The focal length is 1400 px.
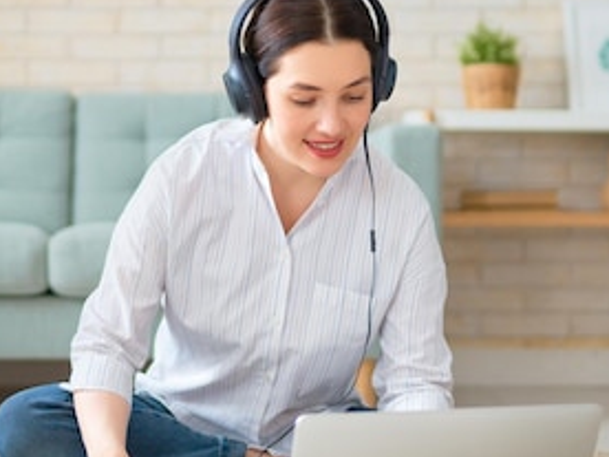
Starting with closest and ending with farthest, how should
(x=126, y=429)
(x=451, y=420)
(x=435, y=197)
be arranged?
(x=451, y=420) → (x=126, y=429) → (x=435, y=197)

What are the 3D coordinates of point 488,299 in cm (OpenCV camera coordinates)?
(55, 21, 422)

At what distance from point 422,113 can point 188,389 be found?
2.03 metres

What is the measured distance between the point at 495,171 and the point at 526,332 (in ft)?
1.61

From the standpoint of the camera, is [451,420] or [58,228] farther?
[58,228]

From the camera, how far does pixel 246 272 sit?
1.87 metres

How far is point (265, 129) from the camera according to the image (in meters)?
1.88

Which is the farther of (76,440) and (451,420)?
(76,440)

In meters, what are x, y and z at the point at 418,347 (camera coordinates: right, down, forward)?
(0.15, 0.15, 1.81)

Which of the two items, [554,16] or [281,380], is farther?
[554,16]

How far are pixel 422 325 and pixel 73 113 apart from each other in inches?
89.3

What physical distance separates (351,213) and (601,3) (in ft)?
8.28

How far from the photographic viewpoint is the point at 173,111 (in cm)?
383

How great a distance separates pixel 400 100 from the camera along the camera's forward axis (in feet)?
13.7

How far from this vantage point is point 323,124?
165cm

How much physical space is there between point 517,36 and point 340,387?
2.49 meters

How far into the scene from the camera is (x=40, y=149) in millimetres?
3812

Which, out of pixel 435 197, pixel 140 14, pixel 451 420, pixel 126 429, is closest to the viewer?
pixel 451 420

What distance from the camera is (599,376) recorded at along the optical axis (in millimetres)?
4230

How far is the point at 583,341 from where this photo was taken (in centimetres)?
424

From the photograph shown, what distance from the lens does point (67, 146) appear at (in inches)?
151

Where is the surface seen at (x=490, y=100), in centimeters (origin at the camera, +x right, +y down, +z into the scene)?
(52, -36, 392)

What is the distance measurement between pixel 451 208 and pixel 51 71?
1.25 meters
